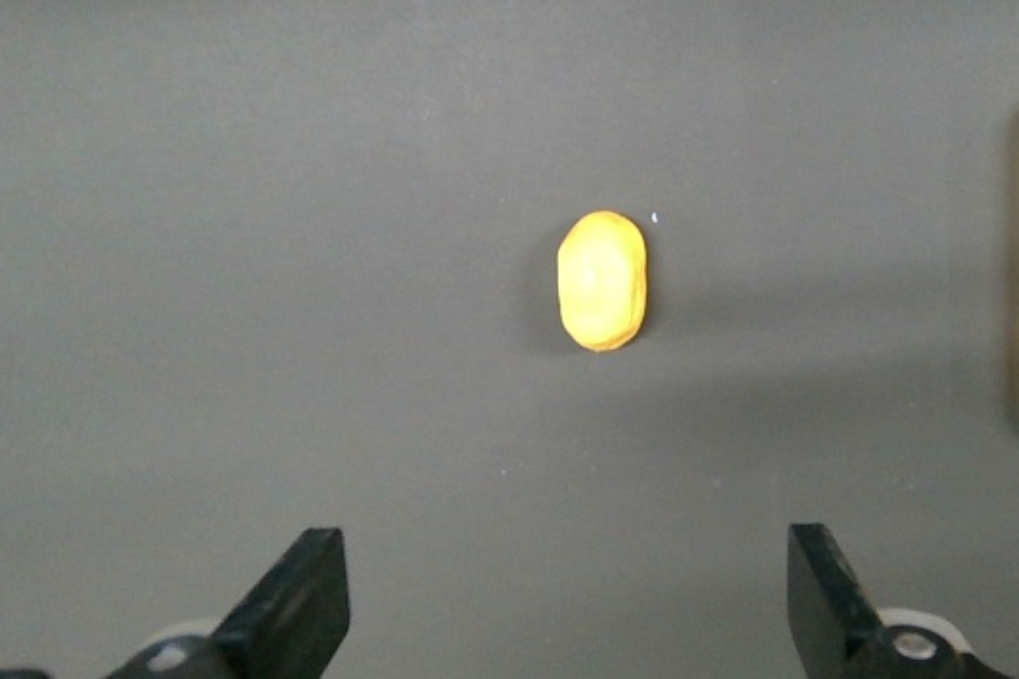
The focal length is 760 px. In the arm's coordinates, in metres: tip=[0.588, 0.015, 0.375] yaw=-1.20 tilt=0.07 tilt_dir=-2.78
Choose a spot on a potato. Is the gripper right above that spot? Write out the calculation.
Potato: at (606, 281)
Spot straight below the gripper: (601, 304)
Gap right in the picture ≈ 0.004 m
Gap up in the picture ≈ 0.016 m
Picture right, in the arm's axes = (cos(yaw), sin(yaw)) = (cos(-1.20), sin(-1.20)) = (0.362, -0.932)
Picture up, in the arm's axes = (-sin(yaw), cos(yaw)) = (0.932, 0.362)
Move = gap right * picture right + gap up * picture up = 0.004 * (0.362, -0.932) + 0.016 * (0.932, 0.362) = (0.016, 0.002) m
Goal = tip + move = (0.588, 0.015) + (0.016, 0.002) = (0.604, 0.017) m
Length of the move = sqrt(0.016^2 + 0.002^2) = 0.016 m
Lined up (within 0.02 m)? 0.016 < 0.02, so yes
